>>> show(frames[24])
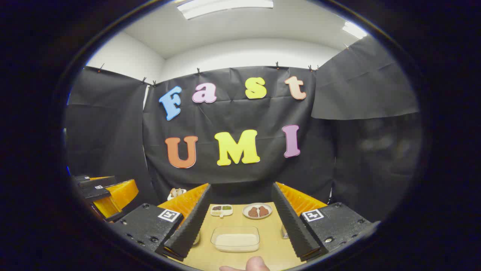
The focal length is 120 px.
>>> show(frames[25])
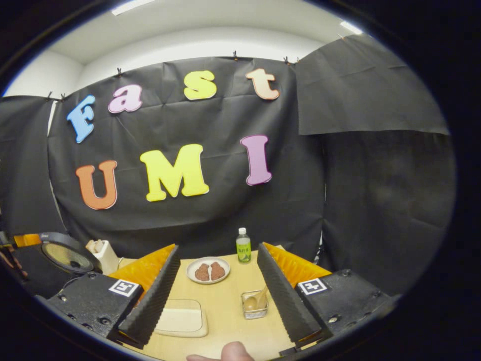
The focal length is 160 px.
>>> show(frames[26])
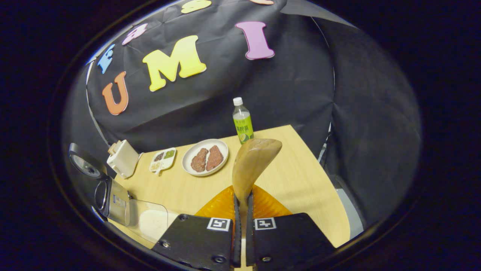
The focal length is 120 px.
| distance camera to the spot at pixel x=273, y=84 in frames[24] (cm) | 108.3 |
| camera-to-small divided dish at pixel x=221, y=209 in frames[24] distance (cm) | 73.2 |
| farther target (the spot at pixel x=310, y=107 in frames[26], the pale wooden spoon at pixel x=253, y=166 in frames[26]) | spot at pixel x=310, y=107 in frames[26] |
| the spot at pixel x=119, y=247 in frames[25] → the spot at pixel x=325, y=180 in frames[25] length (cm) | 143.3 |
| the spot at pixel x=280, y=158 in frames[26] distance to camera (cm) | 39.8 |
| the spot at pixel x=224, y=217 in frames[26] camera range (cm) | 7.6 |
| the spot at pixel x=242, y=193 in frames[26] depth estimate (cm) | 10.6 |
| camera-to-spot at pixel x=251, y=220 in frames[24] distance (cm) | 59.4 |
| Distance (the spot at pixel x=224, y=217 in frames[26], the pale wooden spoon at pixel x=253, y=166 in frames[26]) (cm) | 5.4 |
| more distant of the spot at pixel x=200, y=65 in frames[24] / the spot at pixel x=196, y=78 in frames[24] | spot at pixel x=200, y=65 in frames[24] |
